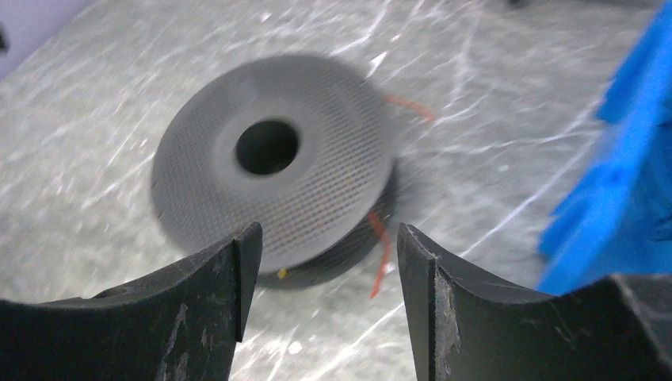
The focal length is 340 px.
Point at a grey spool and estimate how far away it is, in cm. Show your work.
Pixel: (273, 158)
Edges: (174, 117), (391, 211)
Size in the image = √((391 - 174)² + (211 - 117)²) = 236 px
Physical size ≈ 20.7 cm
Depth = focal length · physical size / size in the image = 340 · 20.7 / 236 = 29.8 cm
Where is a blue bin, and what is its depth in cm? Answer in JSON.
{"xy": [624, 178], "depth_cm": 16.3}
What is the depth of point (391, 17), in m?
0.405
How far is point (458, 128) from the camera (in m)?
0.322
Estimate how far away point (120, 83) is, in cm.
44.4
